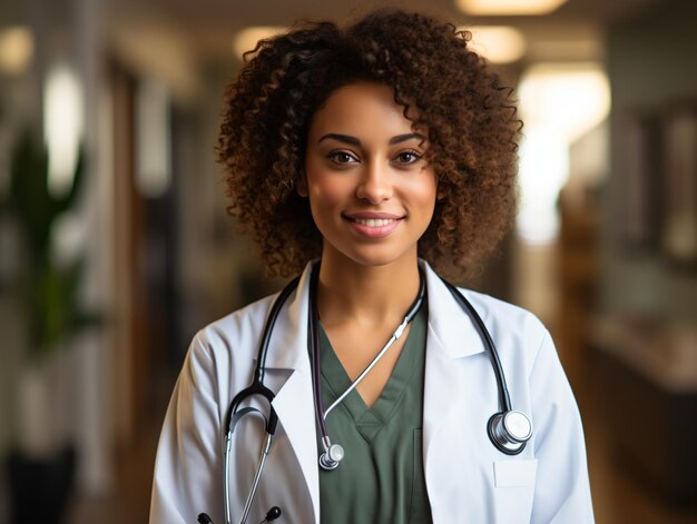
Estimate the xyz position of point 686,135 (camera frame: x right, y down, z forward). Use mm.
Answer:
(1817, -683, 5195)

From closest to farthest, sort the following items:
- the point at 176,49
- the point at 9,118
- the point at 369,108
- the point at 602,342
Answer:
1. the point at 369,108
2. the point at 9,118
3. the point at 602,342
4. the point at 176,49

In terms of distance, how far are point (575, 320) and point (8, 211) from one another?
193 inches

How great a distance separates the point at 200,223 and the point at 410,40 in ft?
26.2

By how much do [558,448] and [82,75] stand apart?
379 cm

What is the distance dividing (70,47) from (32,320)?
1.39 metres

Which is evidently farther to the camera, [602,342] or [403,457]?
[602,342]

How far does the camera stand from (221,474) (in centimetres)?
116

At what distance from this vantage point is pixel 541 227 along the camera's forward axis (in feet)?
51.0

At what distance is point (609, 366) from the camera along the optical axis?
5.32 meters

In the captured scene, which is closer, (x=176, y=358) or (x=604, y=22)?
(x=604, y=22)

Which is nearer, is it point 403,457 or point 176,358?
point 403,457

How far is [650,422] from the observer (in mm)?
4418

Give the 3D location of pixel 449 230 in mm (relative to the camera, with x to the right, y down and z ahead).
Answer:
(131, -41, 1258)

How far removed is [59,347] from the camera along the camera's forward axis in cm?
393

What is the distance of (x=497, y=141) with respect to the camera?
1.22 meters

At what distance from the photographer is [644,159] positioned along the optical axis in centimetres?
606

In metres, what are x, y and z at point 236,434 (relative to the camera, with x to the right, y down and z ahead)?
(-0.13, 0.20, 1.14)

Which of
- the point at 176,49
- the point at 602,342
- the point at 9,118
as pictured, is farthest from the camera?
the point at 176,49

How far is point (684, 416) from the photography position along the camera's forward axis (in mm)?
4160

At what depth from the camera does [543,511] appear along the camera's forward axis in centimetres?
116

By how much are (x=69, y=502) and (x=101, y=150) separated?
192 centimetres

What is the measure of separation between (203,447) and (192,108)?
7.71m
